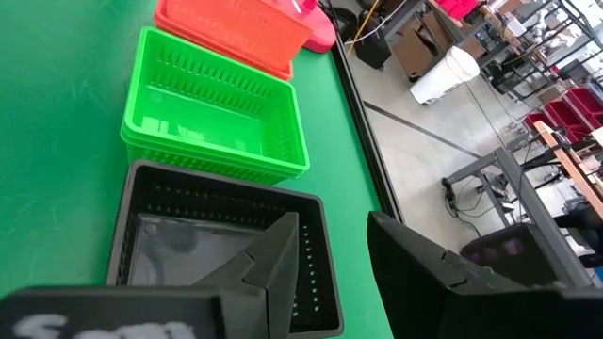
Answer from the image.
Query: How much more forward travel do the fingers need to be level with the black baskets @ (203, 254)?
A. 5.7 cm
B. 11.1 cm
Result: B.
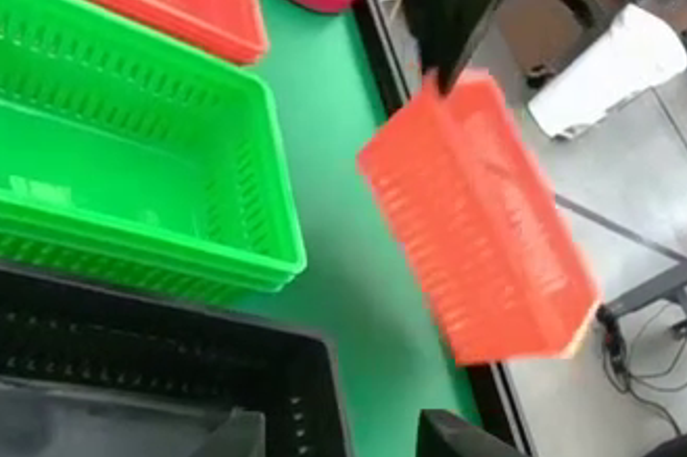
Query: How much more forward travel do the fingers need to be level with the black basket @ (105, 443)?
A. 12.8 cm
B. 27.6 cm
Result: A.
